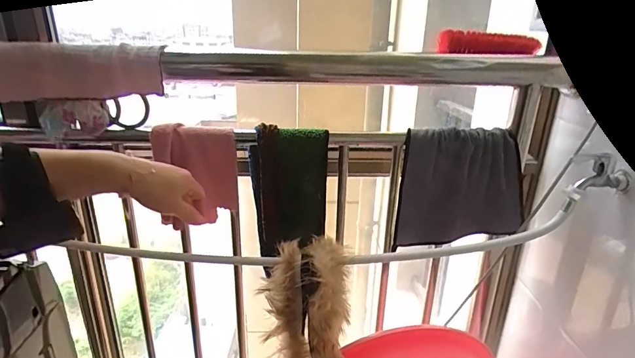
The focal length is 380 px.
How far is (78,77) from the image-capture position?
2.654 feet

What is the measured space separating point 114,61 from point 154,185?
44.8 centimetres

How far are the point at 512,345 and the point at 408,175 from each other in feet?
2.054

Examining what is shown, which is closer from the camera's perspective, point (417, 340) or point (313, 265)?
point (313, 265)

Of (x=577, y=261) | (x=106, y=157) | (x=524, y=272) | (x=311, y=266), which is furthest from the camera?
(x=524, y=272)

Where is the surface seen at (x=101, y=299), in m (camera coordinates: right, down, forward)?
(-0.604, 0.336, 1.074)

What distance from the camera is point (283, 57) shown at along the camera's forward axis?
0.765m

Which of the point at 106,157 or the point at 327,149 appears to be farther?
the point at 327,149

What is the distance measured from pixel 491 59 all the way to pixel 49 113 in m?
0.853

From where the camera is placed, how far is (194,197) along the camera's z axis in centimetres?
52.4

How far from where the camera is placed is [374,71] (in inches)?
28.16

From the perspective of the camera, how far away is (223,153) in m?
0.925

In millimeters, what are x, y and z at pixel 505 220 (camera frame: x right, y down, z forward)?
(406, 90, 832)

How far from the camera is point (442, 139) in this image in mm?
789

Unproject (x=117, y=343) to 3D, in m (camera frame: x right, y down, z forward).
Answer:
(-0.611, 0.501, 1.175)

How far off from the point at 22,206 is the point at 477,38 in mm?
771

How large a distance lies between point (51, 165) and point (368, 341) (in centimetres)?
68.4

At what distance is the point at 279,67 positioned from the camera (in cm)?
77.9

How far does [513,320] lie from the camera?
1.057 m

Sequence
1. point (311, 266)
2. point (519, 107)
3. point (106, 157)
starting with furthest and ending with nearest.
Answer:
1. point (519, 107)
2. point (311, 266)
3. point (106, 157)

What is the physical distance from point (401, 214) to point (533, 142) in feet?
1.133

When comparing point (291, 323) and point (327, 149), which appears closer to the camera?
point (291, 323)

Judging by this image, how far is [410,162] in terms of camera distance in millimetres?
825
